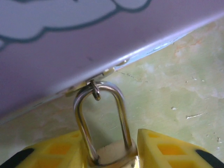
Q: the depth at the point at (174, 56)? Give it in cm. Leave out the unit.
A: 11.9
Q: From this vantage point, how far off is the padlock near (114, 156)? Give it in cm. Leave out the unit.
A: 7.9
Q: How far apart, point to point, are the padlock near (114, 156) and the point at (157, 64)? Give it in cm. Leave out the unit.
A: 7.7
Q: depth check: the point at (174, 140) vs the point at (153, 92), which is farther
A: point at (153, 92)
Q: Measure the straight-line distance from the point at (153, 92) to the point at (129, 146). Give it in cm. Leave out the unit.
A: 4.8
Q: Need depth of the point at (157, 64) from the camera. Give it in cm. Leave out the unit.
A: 11.4
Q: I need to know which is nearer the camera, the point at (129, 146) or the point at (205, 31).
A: point at (129, 146)
